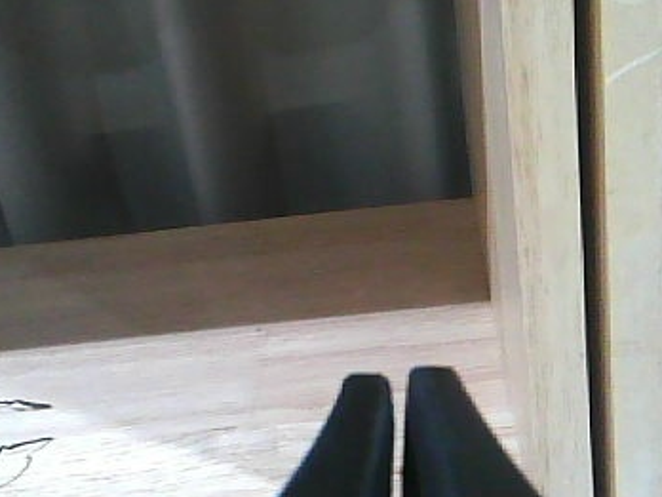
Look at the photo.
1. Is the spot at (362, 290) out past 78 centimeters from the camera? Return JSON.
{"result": false}
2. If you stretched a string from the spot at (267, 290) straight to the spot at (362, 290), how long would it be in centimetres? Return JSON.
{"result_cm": 5.3}
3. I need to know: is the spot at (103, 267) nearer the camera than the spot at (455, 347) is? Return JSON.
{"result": false}
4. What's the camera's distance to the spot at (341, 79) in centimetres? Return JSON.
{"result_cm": 63.5}
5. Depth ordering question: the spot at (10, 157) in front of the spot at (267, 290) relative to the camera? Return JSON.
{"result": false}
